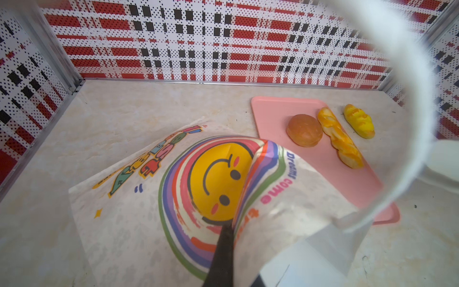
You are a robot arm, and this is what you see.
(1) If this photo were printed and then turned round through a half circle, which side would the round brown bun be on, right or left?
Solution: left
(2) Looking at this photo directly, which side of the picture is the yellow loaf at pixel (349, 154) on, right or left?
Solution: right
